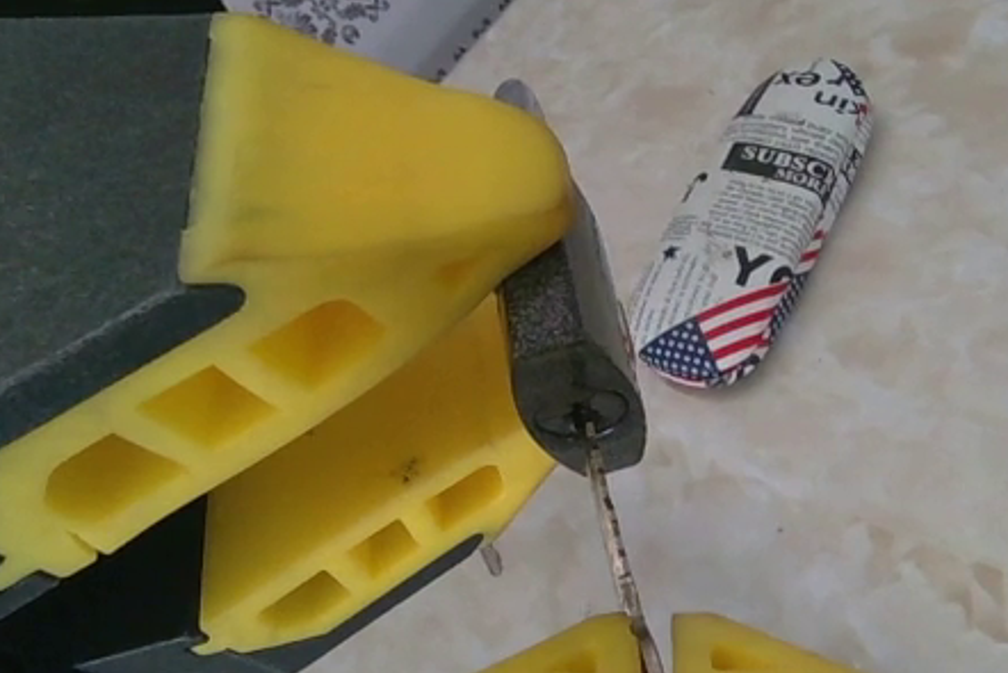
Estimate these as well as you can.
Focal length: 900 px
With pixel columns counted from the left edge, is the centre column minus the striped printed wrapper's column negative or positive? Negative
If the image were mirrored left to right before planning, on which side, left or right, would the striped printed wrapper appear? Left
